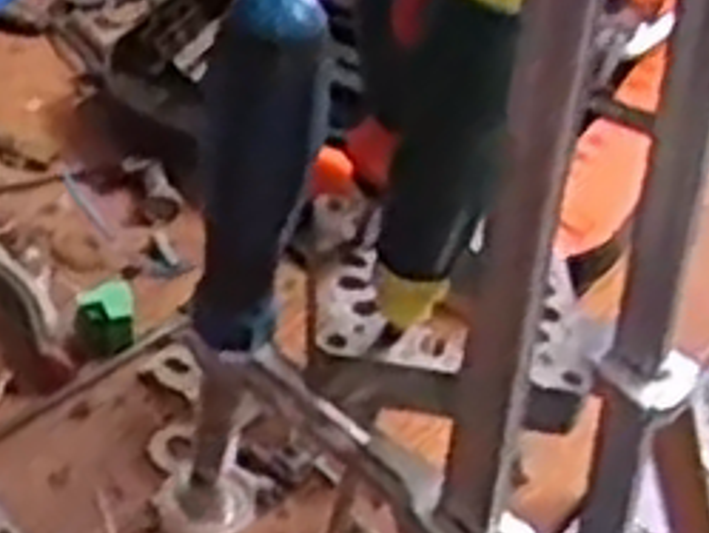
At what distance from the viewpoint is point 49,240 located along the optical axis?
24.14 inches

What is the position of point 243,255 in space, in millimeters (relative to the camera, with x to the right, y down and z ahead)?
(-30, -3, 458)

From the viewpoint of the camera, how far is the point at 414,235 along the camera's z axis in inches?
16.90

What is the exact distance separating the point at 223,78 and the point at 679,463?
2.842 feet

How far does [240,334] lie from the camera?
471 mm

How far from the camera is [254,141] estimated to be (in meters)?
0.437

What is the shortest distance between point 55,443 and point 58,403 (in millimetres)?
17

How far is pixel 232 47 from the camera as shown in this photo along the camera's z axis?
16.64 inches

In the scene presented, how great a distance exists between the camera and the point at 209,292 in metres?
0.469

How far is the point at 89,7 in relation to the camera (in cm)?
72.2

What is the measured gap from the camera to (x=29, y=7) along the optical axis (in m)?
0.721

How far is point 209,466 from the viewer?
1.673ft

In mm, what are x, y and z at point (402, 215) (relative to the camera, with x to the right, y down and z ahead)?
(12, -13, 432)

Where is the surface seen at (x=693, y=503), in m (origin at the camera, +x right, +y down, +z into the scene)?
(0.235, 0.165, 1.244)
